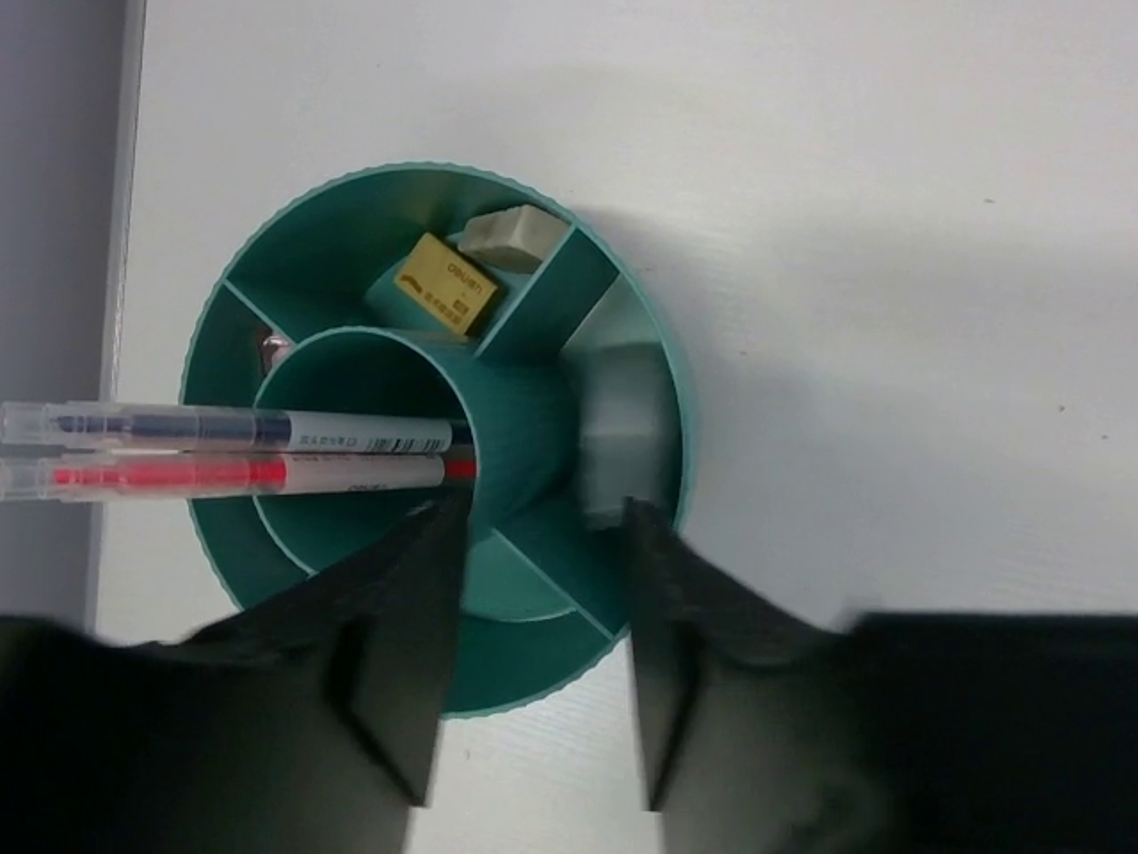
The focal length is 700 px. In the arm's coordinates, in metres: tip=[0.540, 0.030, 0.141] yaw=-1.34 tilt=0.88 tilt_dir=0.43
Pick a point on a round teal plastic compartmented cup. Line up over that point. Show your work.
Round teal plastic compartmented cup: at (310, 280)
Where the gripper would land: (627, 469)
Gap right in the image ≈ -0.092 m
Gap up in the image ≈ 0.064 m
Image right, in the arm's axes = (cos(yaw), sin(yaw)) = (cos(-1.34), sin(-1.34)) = (0.229, -0.973)
Image up, in the arm's axes = (-sin(yaw), cos(yaw)) = (0.973, 0.229)
Move = gap right × image right + gap up × image up = -0.092 × (0.229, -0.973) + 0.064 × (0.973, 0.229) = (0.041, 0.104) m
Target = tip + move = (0.540, 0.030) + (0.041, 0.104) = (0.581, 0.134) m
Distance to move = √(0.041² + 0.104²) = 0.112 m
Lined up to begin with (within 0.02 m)? 0.112 ≥ 0.02, so no
